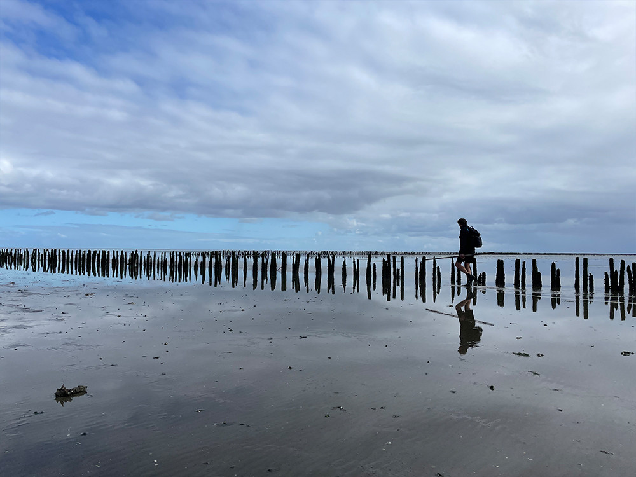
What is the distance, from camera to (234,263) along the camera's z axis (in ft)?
108

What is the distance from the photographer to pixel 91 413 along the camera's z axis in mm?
4961

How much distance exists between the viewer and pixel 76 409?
5.05m

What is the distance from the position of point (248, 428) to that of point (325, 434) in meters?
0.78

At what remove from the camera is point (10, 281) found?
26.7 m

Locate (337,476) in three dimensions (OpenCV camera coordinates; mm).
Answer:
(159, 1951, 3652)

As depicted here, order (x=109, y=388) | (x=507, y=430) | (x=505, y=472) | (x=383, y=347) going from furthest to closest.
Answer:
(x=383, y=347)
(x=109, y=388)
(x=507, y=430)
(x=505, y=472)

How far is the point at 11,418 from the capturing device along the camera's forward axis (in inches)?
188

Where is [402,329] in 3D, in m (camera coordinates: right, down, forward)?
(1.96, 2.11, 10.36)

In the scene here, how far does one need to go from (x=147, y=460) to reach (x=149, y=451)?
168mm

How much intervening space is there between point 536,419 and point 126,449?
415 centimetres

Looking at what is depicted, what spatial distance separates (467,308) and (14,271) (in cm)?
4110

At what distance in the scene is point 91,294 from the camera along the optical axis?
1834cm

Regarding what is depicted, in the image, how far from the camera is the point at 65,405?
5.19 metres

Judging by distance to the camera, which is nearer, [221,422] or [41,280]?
[221,422]

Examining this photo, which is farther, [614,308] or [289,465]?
[614,308]

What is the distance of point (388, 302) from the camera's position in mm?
16328

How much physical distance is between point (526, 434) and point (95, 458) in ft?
13.3

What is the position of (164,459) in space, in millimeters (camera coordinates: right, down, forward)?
(-1353, 1946, 3926)

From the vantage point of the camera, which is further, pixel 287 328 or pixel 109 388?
pixel 287 328

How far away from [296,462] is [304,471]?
176mm

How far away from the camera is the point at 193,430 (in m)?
4.52

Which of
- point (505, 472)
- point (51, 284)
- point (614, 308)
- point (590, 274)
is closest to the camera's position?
point (505, 472)
